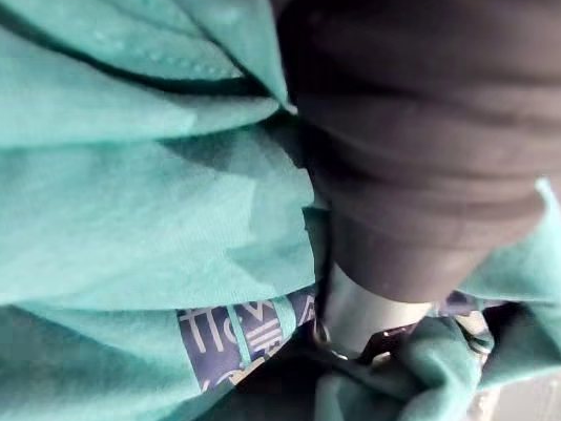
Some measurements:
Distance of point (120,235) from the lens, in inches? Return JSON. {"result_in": 3.2}
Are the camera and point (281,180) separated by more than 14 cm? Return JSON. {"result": false}
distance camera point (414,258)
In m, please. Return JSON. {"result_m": 0.085}
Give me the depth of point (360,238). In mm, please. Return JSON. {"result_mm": 82}
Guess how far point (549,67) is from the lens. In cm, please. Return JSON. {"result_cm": 7.7}
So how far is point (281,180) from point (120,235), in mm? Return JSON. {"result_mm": 45}
